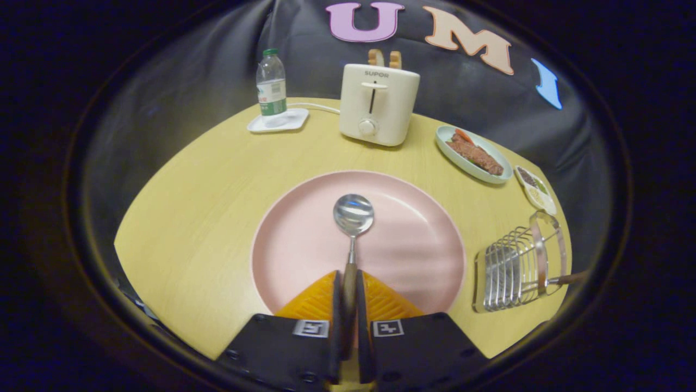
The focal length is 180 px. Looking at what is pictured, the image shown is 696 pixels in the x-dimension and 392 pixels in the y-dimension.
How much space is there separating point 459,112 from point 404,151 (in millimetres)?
426

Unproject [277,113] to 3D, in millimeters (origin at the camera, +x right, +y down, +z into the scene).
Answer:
(-162, -225, 319)

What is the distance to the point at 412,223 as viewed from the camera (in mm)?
194

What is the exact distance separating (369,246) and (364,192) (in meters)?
0.078

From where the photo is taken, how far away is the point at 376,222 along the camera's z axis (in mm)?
194

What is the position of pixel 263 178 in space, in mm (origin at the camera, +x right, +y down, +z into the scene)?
(-127, -40, 235)

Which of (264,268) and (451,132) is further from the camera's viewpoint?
(451,132)

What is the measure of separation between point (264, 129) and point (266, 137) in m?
0.038

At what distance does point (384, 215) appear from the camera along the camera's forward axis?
0.200m

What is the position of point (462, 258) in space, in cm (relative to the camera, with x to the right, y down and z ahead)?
(11.1, 6.4, 14.5)

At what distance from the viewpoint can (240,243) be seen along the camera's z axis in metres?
0.169

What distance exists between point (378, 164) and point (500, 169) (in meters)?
0.230

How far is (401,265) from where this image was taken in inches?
6.45

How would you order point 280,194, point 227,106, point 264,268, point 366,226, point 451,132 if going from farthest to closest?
point 227,106 > point 451,132 > point 280,194 > point 366,226 > point 264,268

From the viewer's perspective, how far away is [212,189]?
0.703ft

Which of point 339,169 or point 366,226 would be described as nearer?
point 366,226

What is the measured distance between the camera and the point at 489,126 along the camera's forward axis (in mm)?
451

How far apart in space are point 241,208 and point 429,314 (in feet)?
0.762

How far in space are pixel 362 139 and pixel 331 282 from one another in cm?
26.6

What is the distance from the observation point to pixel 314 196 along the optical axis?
202 millimetres

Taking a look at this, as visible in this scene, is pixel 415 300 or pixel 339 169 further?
pixel 339 169

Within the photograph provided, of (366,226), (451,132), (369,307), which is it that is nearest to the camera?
(369,307)

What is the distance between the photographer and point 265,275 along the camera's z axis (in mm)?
133
